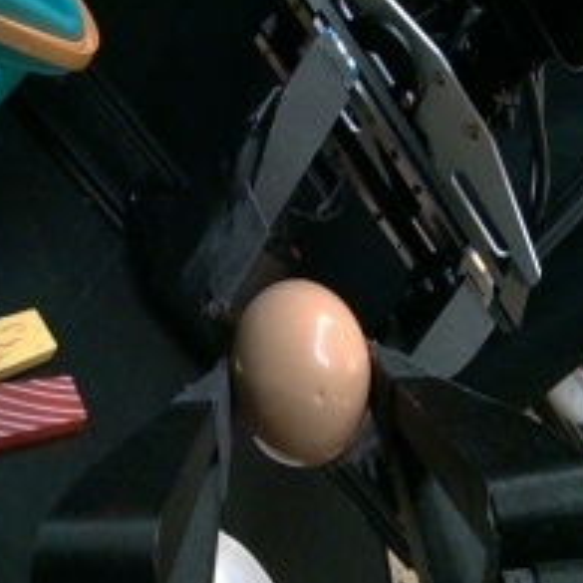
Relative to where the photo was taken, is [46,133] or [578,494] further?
[46,133]

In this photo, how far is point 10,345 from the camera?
28.7 cm

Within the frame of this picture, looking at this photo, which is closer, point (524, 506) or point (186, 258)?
point (524, 506)

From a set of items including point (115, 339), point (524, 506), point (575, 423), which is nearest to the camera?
point (524, 506)

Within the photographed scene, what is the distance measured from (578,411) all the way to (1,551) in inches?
38.63

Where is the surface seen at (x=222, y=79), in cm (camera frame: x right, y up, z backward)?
(-8.5, 19.6, -58.0)

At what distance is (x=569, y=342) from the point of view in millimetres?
634

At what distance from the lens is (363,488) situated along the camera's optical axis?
1.856ft

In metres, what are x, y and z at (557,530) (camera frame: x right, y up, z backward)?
(0.041, -0.028, -0.072)

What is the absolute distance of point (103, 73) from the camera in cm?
58.5

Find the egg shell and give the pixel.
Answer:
[297, 363]

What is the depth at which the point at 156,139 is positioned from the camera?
1.997ft

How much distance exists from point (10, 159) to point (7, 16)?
0.575ft

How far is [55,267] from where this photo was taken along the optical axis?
0.37 m

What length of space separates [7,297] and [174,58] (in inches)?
13.42

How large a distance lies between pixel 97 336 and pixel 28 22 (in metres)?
0.18

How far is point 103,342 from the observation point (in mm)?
368

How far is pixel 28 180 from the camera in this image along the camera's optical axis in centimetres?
39.7
